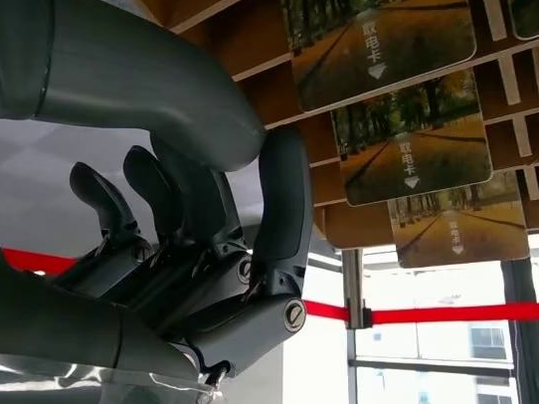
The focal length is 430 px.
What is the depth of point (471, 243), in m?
0.186
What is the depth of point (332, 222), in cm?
23.0
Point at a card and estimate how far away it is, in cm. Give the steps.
Position in the image: (378, 30)
Edge pixels: (291, 45), (469, 15)
Span in pixels = sqrt((469 - 291)**2 + (45 - 15)**2) = 181 px
Physical span ~ 5.3 cm
Distance = focal length * physical span / span in pixels = 430 * 5.3 / 181 = 12.6 cm
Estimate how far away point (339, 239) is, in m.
0.228
